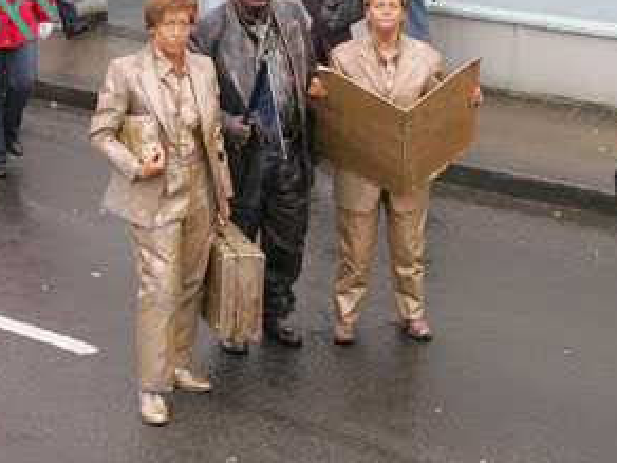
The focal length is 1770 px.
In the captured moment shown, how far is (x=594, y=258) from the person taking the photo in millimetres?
10033

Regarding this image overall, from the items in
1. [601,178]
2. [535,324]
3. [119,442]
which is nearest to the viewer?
[119,442]

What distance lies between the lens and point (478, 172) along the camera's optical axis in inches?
454

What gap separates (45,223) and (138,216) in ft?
10.3

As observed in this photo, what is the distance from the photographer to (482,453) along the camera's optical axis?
7267 mm

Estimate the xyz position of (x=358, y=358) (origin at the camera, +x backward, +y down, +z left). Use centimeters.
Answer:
(-834, 60, -23)

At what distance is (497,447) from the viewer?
24.1 ft

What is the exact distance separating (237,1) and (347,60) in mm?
593

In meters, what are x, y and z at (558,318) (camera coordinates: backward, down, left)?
(-8.95, 0.44, -1.28)

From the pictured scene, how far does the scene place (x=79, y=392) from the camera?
7.89 meters

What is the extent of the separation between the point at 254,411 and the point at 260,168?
1.13 m

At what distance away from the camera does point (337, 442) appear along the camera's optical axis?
7.38 m

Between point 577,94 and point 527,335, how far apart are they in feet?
16.3

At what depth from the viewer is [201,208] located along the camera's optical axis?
7.53 meters

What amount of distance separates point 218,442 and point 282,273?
1.23 metres

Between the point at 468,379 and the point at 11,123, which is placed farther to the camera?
the point at 11,123

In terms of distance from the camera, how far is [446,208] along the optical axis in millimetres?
11083

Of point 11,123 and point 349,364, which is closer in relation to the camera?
point 349,364

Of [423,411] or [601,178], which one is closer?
[423,411]

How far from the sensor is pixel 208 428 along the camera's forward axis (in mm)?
7530

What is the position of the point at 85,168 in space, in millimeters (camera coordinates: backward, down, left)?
(-11691, -415, 1455)

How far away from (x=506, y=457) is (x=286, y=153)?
1791 millimetres

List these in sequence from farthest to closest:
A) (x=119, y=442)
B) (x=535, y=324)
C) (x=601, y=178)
(x=601, y=178) → (x=535, y=324) → (x=119, y=442)
